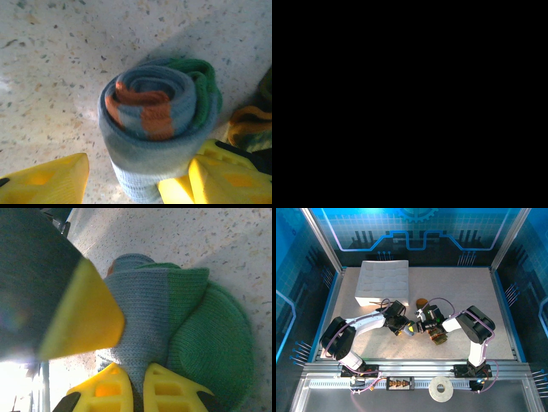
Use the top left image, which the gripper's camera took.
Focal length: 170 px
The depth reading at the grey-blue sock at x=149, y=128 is 0.073 m.
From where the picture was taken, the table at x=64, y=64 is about 0.082 m away.
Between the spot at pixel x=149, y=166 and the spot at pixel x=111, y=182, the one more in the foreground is the spot at pixel x=149, y=166.
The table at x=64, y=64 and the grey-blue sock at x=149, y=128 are 0.052 m apart.
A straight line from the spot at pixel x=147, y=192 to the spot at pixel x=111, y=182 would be 0.049 m long.
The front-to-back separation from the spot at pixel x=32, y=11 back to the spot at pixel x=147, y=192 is 0.045 m.
